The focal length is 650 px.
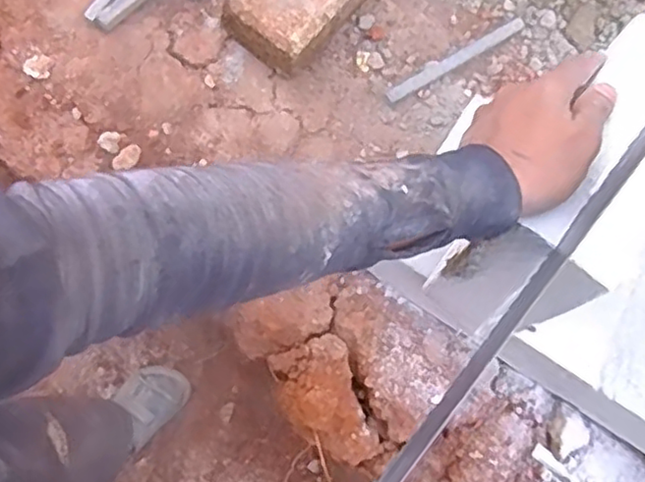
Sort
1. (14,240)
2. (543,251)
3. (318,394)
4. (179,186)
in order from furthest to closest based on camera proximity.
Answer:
1. (318,394)
2. (543,251)
3. (179,186)
4. (14,240)

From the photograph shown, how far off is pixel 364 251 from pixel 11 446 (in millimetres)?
401

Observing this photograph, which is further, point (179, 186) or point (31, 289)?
point (179, 186)

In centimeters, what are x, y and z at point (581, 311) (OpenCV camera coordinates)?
(23.2, 6.3, 60.9)

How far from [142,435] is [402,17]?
928 mm

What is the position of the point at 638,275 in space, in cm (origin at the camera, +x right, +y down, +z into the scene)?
(28.4, 3.0, 61.2)

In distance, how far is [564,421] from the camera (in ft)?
2.090

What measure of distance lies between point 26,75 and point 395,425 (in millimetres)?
524

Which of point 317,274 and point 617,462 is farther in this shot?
point 617,462

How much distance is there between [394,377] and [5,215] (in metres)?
0.456

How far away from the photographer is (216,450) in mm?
1288

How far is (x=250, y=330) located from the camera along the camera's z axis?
65.1 cm

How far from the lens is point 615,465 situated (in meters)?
0.659

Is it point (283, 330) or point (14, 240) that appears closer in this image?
point (14, 240)

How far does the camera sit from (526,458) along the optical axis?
0.641m

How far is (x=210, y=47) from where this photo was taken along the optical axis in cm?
69.8

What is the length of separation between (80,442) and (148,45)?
17.24 inches

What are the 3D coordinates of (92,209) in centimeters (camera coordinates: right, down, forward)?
(-9.7, -1.3, 26.6)

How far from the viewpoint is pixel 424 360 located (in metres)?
0.642

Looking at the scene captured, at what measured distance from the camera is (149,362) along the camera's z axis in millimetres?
1294

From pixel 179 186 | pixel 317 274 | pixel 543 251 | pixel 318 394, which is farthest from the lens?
pixel 318 394

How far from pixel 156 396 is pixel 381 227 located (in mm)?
1024

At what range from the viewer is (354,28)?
0.728m
